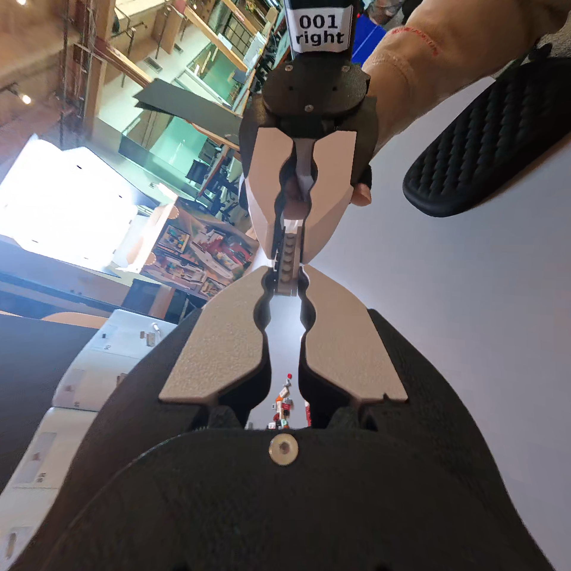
Guess how far the surface at (439,432) is from the lens. Measure in centimeters.
=> 5.7 cm
How far from the camera would you say the counter located at (463,309) is? Measure in centimeters.
=> 23.9 cm
Find how much deeper the surface at (401,181) is than the surface at (501,394) in this image. Measure in centimeters.
=> 18.4 cm
The surface at (346,23) or the surface at (296,336), which one's closer?
=> the surface at (346,23)
The surface at (371,246) vs the surface at (91,32), which is nearer the lens?
=> the surface at (371,246)
Can you measure the surface at (296,336) to the counter located at (463,309)? Measure in centimeters.
=> 25.7 cm
